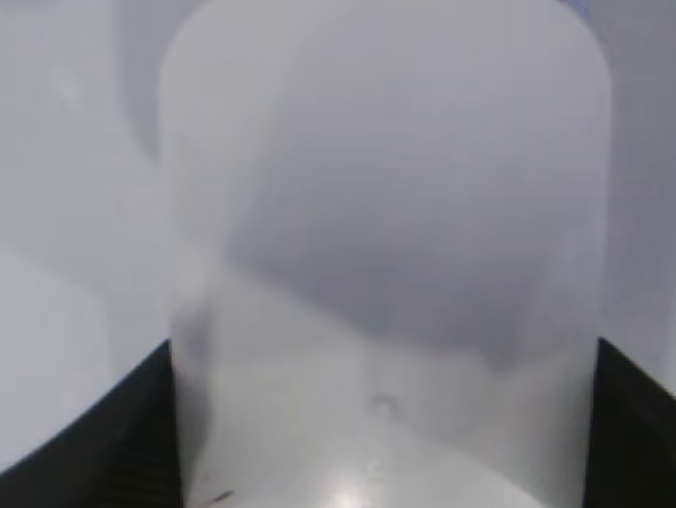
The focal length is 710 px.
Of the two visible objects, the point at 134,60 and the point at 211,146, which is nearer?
the point at 211,146

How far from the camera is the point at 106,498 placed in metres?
0.081

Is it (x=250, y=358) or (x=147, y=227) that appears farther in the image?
(x=147, y=227)

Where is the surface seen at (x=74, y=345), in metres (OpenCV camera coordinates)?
(-0.054, 0.019, 0.153)

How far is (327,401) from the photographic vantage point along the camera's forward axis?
0.337 ft

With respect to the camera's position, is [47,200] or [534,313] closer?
[534,313]

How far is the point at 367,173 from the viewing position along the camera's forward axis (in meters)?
0.095

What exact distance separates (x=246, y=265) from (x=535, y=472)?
52 millimetres

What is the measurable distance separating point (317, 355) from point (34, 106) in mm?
76

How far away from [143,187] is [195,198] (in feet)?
0.162

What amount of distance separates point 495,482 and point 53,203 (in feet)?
0.319

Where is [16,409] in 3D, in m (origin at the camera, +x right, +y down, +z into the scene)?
(-0.067, 0.033, 0.158)

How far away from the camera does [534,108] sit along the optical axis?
92 millimetres

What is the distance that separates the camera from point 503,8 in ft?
0.296

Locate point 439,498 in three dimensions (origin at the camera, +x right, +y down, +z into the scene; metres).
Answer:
(0.015, 0.036, 0.105)

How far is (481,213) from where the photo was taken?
95 mm

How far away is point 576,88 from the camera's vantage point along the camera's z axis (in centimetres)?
9.2

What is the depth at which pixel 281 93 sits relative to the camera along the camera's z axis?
94mm

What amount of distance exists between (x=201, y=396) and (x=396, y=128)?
0.047 metres

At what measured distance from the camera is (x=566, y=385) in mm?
101

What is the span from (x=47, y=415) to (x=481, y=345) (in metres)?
0.103
